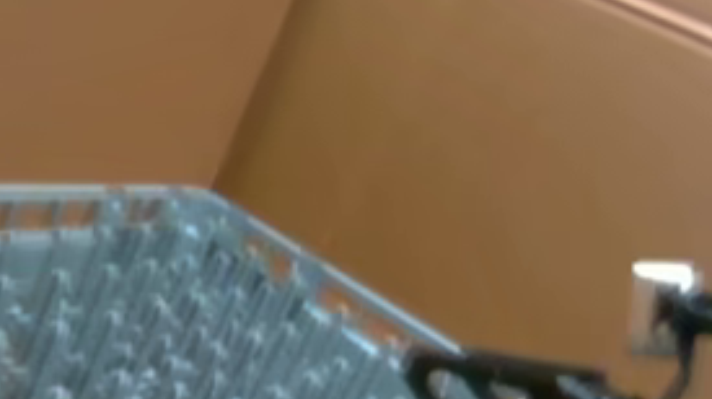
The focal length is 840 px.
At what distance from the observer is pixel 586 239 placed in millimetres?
959

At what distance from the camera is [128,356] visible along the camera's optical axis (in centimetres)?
61.2

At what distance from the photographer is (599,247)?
37.59 inches

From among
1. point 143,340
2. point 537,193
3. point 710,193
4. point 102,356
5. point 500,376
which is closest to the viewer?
point 500,376

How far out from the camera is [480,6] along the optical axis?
101.9 centimetres

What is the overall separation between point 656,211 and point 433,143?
0.25 meters

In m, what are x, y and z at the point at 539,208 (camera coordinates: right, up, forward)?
(0.199, -0.013, 0.981)

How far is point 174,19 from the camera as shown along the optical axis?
0.93 metres

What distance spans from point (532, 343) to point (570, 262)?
0.326 feet

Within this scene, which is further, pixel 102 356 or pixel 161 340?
pixel 161 340

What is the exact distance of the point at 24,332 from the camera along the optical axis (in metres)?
0.61

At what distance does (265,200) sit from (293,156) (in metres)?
0.07

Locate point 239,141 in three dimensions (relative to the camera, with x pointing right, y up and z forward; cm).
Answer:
(-15.9, 7.8, 114.0)

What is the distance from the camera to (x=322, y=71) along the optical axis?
109.6cm

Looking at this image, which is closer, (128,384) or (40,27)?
(128,384)

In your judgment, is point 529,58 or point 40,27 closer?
point 40,27

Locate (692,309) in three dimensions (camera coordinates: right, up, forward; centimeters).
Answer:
(15.1, -5.1, 40.6)

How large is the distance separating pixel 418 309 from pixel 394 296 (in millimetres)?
33

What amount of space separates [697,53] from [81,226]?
638 millimetres

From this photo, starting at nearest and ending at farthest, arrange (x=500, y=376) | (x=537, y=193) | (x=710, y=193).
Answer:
(x=500, y=376) → (x=710, y=193) → (x=537, y=193)

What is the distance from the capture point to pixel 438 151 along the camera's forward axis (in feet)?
3.38

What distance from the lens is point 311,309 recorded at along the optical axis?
2.608 ft

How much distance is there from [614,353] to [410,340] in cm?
28.4
